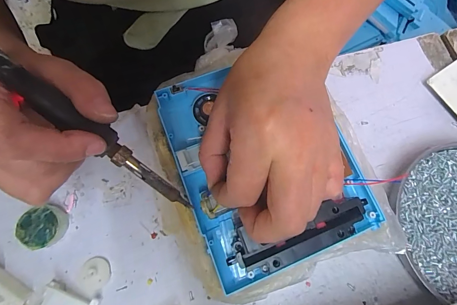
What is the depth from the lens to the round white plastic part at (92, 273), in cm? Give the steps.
Edges: (94, 256), (94, 295)
Real size across the view ~ 3.2 cm
Apparent size = 295 - 256 = 39 px
Focal length ~ 290 px
Distance = focal length * real size / apparent size = 290 * 3.2 / 39 = 23.8 cm
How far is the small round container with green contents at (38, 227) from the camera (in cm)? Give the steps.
Edges: (15, 227), (68, 227)
Real size across the view ~ 4.4 cm
Apparent size = 68 - 15 = 53 px
Distance = focal length * real size / apparent size = 290 * 4.4 / 53 = 24.1 cm
